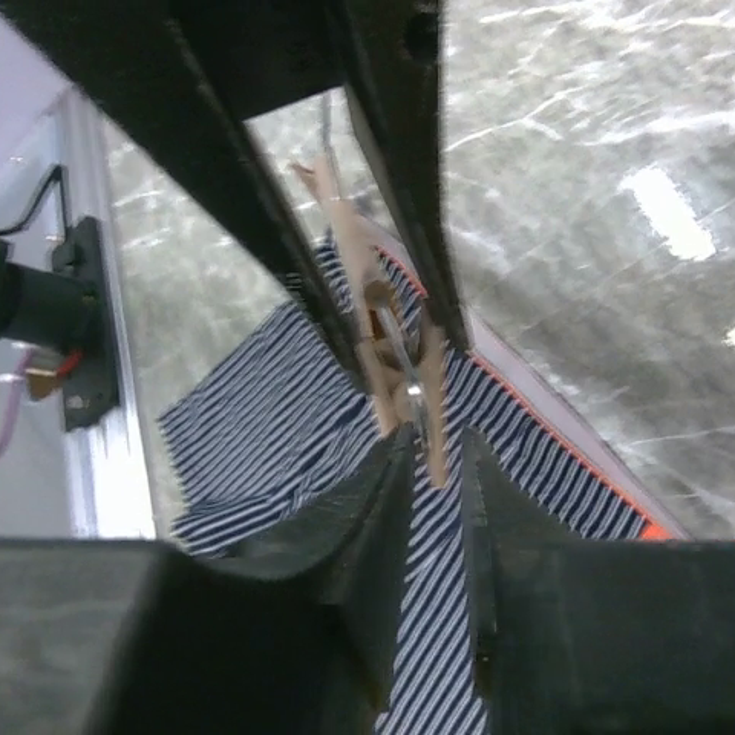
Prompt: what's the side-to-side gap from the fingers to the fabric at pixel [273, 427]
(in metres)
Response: left 0.113 metres

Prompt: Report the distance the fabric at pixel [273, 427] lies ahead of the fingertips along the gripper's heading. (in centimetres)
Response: 13.2 centimetres

